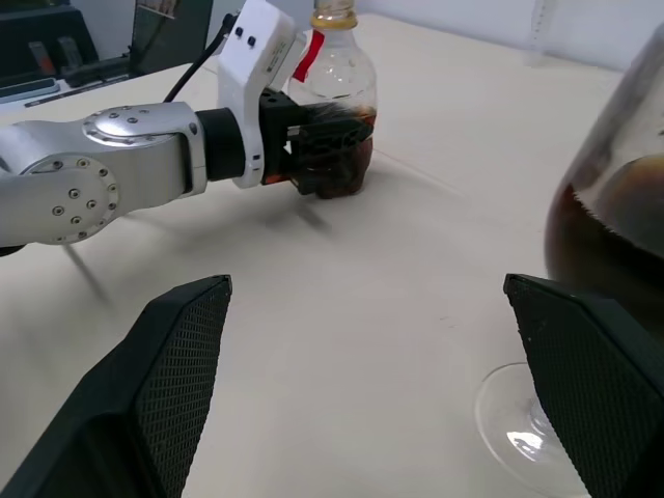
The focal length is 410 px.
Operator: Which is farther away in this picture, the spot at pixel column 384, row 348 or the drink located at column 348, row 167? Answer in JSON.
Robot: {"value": "drink located at column 348, row 167"}
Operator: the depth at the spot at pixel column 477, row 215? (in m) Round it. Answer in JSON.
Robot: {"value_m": 0.32}
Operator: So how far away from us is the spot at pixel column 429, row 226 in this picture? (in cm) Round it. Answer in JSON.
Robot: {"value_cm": 31}
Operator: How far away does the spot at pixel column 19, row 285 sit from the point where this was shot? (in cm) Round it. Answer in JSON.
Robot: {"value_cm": 28}
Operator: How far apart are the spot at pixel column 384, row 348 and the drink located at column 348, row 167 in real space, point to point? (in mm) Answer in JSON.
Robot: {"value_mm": 153}
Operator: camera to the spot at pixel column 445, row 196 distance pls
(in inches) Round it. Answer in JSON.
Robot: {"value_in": 13}
